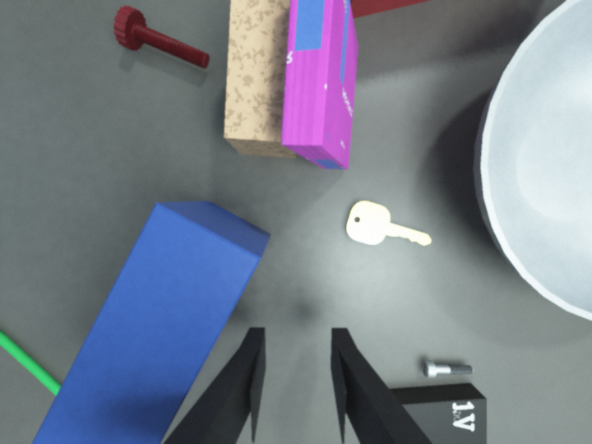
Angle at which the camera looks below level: 85°
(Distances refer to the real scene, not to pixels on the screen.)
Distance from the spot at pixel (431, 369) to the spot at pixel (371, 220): 94 mm
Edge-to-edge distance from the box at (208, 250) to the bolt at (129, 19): 69 mm
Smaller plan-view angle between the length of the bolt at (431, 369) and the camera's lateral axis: 2°
